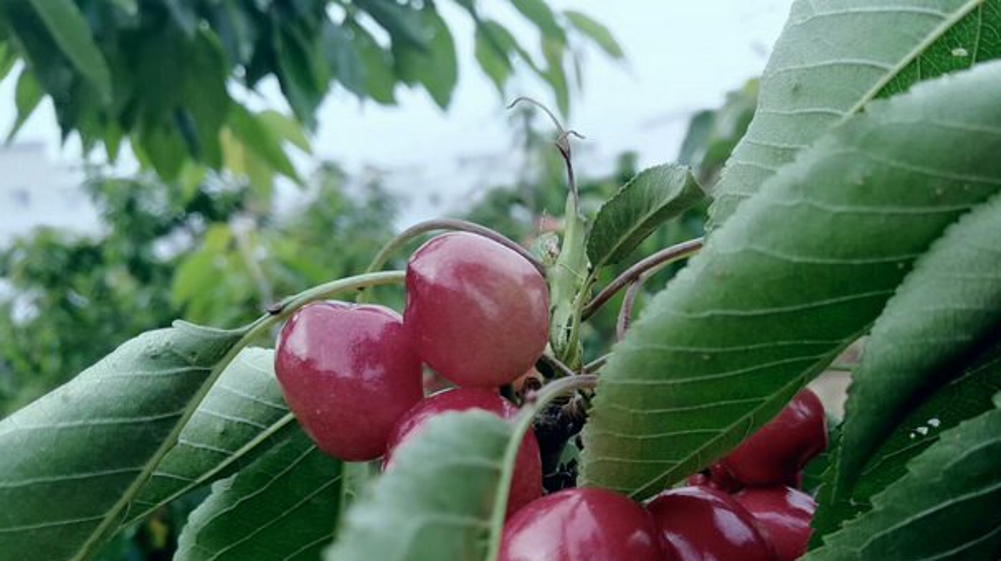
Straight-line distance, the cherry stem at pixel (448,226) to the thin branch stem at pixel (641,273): 3.0 cm.
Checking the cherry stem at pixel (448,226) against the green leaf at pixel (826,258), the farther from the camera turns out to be the cherry stem.
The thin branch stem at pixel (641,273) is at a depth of 26.4 cm.
